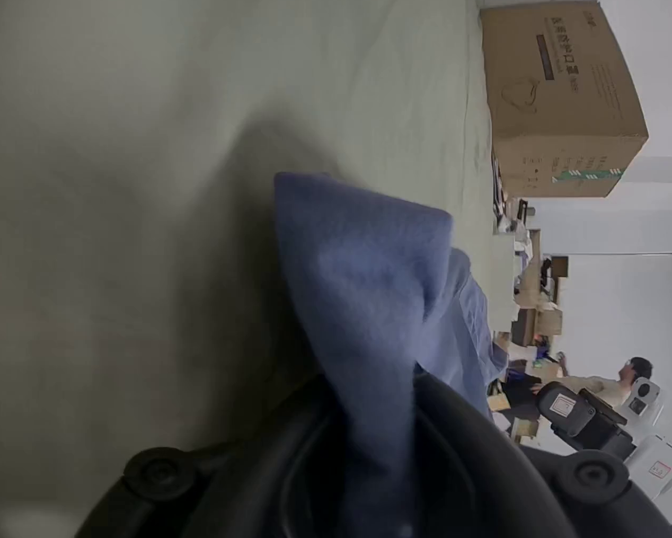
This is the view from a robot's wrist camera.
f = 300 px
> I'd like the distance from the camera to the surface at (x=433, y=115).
8.7 inches
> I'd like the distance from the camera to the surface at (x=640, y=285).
77.0 inches
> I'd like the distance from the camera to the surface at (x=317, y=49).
3.7 inches
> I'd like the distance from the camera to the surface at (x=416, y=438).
2.9 inches
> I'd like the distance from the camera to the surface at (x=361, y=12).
4.4 inches
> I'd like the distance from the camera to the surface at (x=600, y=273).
87.9 inches
